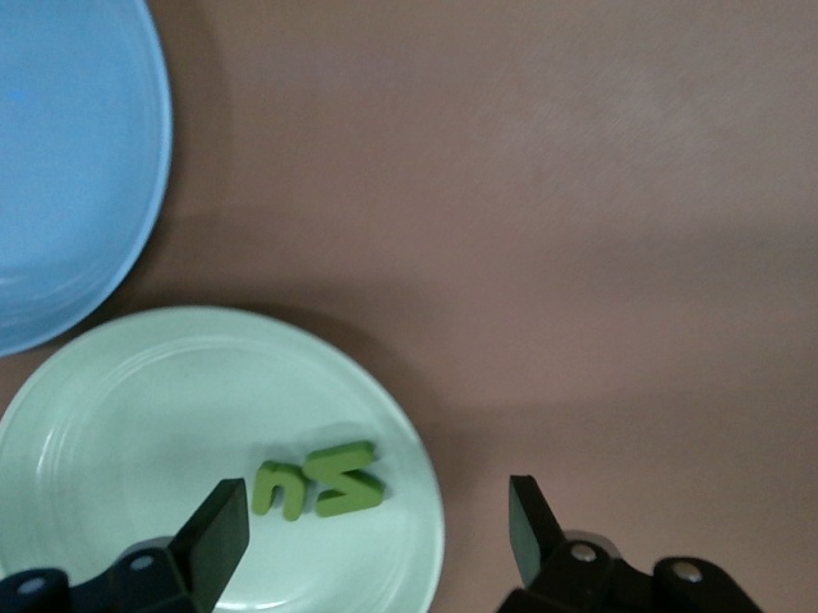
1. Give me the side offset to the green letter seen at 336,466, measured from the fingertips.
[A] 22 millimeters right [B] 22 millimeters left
[B] 22 millimeters left
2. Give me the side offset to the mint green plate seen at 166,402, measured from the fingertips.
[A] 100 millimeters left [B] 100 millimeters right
[A] 100 millimeters left
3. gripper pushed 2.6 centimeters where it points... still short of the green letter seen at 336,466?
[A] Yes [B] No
[A] Yes
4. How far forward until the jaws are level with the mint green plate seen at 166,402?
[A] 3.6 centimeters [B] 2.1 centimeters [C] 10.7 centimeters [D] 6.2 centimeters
[D] 6.2 centimeters
